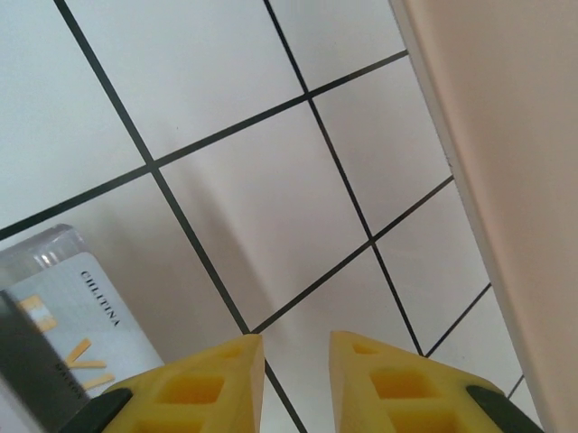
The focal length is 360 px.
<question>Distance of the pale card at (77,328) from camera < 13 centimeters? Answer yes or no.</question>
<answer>Yes</answer>
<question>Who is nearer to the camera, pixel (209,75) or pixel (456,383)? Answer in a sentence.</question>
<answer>I'd say pixel (456,383).</answer>
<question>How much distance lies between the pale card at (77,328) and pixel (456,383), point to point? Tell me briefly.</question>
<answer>Roughly 9.7 centimeters in a straight line.</answer>
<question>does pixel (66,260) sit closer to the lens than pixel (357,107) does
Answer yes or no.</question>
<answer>Yes</answer>
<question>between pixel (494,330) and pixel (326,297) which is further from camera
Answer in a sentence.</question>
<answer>My answer is pixel (494,330).</answer>
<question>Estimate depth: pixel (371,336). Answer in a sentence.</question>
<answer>Pixel (371,336) sits about 23.1 centimeters away.</answer>
